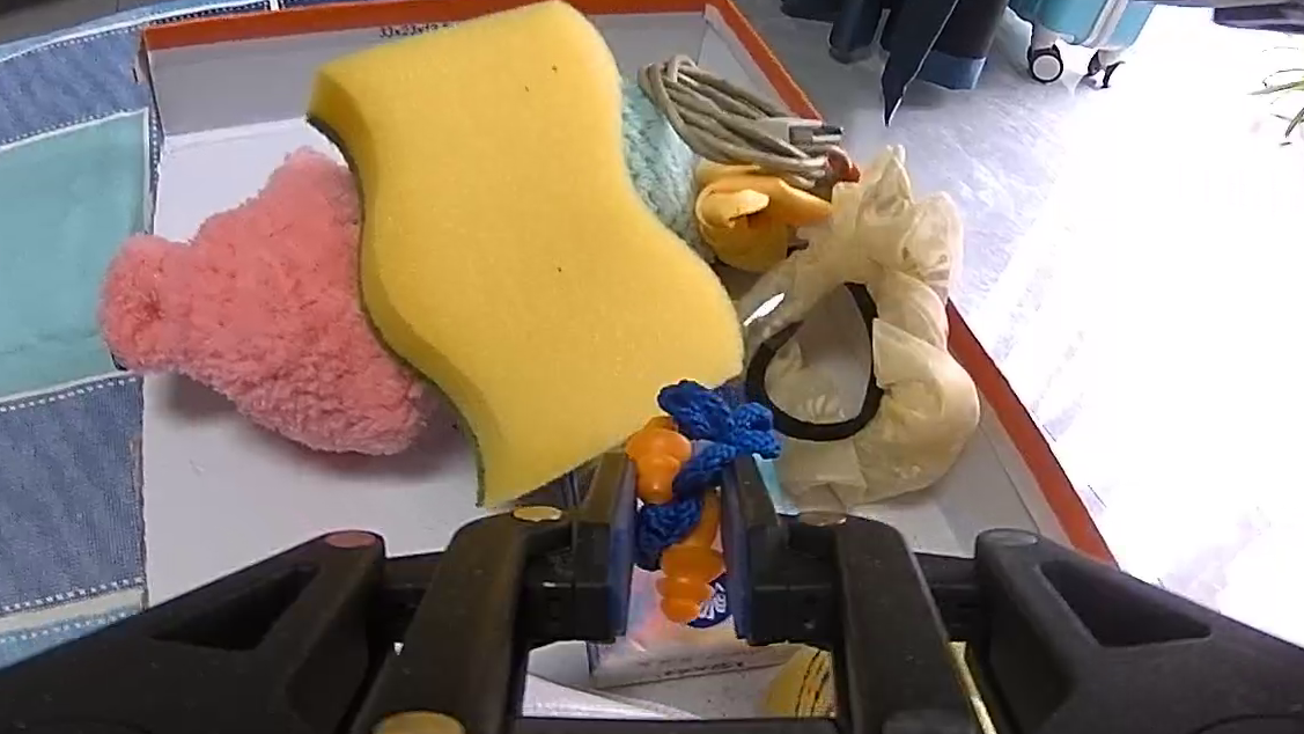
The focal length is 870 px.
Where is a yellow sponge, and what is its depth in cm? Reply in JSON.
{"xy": [509, 230], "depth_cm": 17.9}
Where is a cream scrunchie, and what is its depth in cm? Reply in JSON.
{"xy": [894, 323], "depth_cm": 22.4}
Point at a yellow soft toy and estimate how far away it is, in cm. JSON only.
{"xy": [751, 214], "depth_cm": 24.9}
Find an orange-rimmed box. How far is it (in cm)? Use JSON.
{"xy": [1013, 416], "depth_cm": 22.4}
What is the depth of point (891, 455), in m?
0.22
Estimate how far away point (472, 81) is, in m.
0.18
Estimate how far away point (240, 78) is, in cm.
28.4
